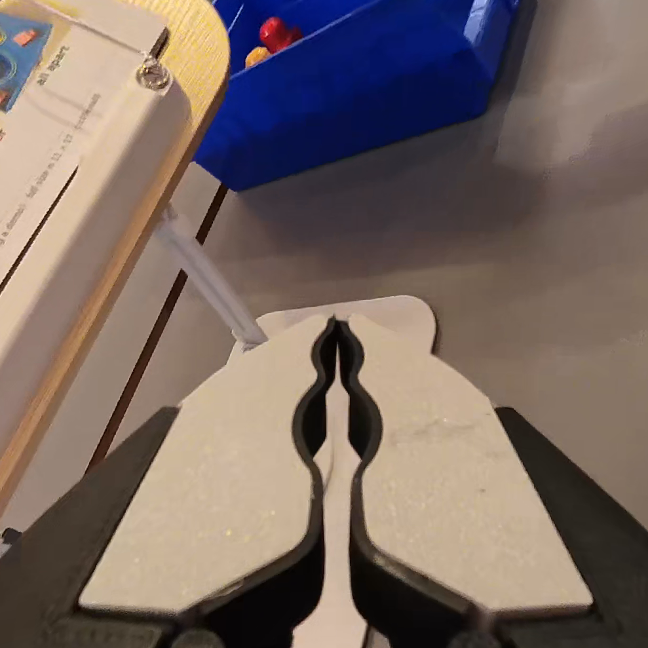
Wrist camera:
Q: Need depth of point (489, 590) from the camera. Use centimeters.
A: 6.2
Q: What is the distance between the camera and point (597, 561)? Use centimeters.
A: 6.5
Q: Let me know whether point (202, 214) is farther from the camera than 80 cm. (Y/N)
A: N
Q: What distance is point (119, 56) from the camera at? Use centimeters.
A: 22.7
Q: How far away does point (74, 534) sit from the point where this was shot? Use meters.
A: 0.071
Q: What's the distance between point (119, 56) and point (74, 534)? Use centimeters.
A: 21.3
